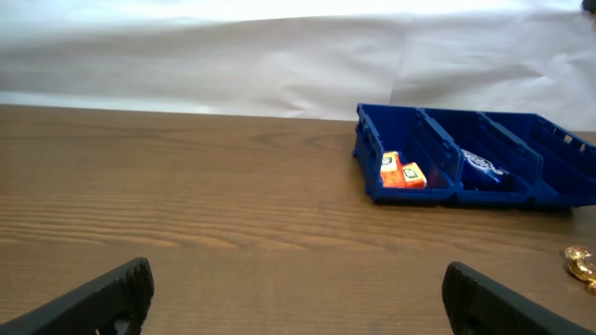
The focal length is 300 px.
Camera-to-spot at <67, 22> range?
1: 46.1 inches
2: 20.5 inches
3: 30.8 inches
4: 13.7 inches
-> 2
Find the distance between the spot at <88, 110> and the camera.
1: 23.3 inches
2: 3.5 inches
3: 6.5 inches
4: 12.3 inches
-> 1
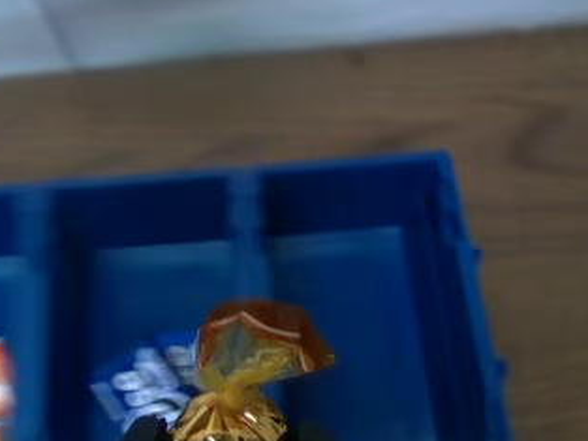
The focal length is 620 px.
Camera-to-tray at <151, 192> range?
1: 53.6 inches
2: 114.2 inches
3: 25.1 inches
4: 11.8 inches
-> 4
Find the distance between the spot at <495, 361> and the camera.
1: 63.0 inches
2: 19.0 inches
3: 10.4 inches
4: 34.6 inches
-> 3
